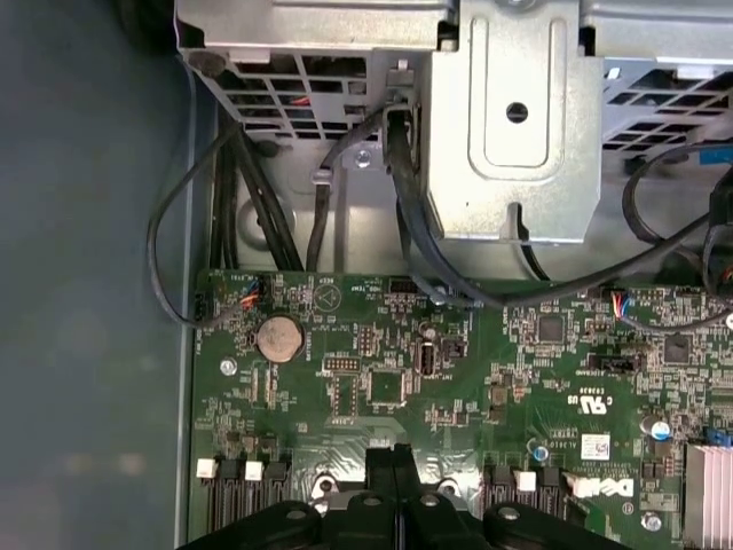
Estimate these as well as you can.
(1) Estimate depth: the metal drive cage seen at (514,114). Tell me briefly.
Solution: 12.7 centimeters, roughly.
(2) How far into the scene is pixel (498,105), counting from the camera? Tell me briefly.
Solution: About 12.5 centimeters.
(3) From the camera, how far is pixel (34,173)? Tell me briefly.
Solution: 10.9 centimeters, roughly.
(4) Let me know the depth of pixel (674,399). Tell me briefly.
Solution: 20.5 centimeters from the camera.
